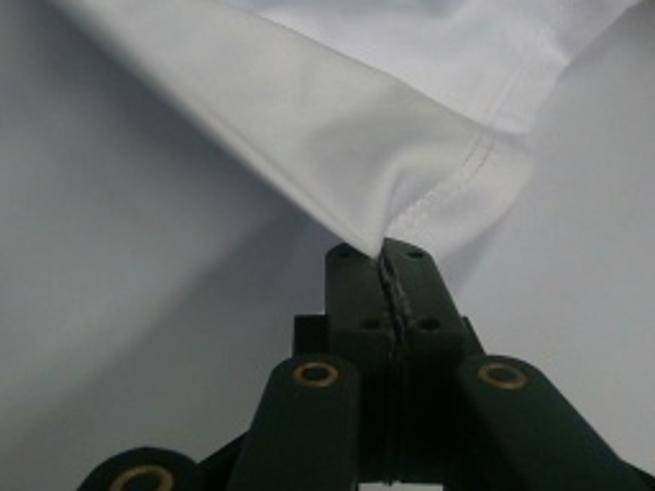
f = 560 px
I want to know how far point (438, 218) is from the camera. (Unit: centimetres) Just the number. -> 13.8
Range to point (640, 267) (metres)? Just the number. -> 0.177
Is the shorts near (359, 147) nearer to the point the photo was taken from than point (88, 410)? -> No.
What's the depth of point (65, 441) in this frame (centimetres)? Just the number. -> 9.8
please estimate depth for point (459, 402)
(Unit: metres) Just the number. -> 0.072
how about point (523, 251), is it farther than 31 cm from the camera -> No.
